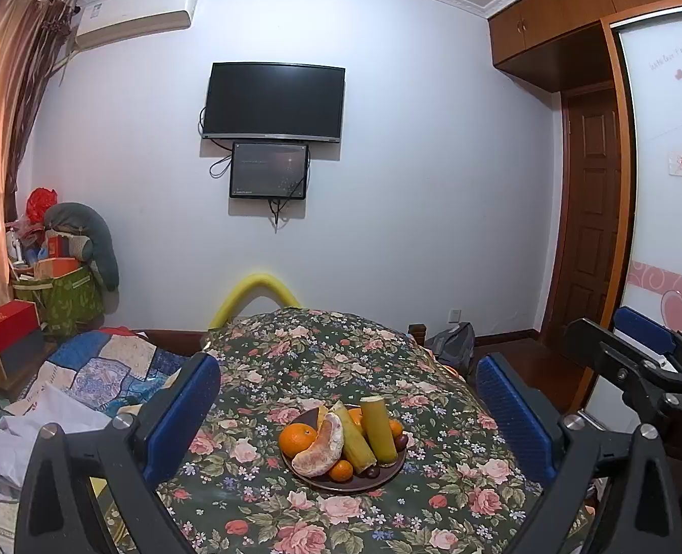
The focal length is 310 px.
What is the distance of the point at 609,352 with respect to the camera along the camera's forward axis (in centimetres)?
9.2

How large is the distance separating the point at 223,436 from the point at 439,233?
1.69m

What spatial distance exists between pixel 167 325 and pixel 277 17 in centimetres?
191.2

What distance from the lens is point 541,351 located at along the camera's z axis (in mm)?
2010

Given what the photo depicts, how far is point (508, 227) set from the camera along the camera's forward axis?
6.293 feet

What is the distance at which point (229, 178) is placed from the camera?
1.50 meters

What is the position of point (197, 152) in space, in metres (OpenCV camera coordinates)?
(-0.765, -0.649, 1.428)

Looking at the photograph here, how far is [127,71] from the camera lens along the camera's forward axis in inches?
46.82

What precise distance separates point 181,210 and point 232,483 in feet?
4.87

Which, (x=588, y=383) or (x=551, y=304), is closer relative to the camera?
(x=588, y=383)

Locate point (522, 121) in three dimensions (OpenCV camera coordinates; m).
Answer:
(1.297, -1.107, 1.746)

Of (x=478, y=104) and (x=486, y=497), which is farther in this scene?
(x=478, y=104)

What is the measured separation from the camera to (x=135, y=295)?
1524 millimetres

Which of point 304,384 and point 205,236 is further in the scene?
point 205,236

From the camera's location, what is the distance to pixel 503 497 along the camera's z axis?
0.33m

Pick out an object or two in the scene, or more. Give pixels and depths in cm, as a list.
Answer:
- large orange (299,439): 40.0 cm
- small orange (342,470): 36.8 cm
- dark television (273,100): 136.9 cm
- smaller screen (268,170): 145.8 cm
- dark round plate (378,482): 35.9 cm

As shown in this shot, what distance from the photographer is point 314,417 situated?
49.4 centimetres

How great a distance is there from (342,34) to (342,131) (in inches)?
24.92
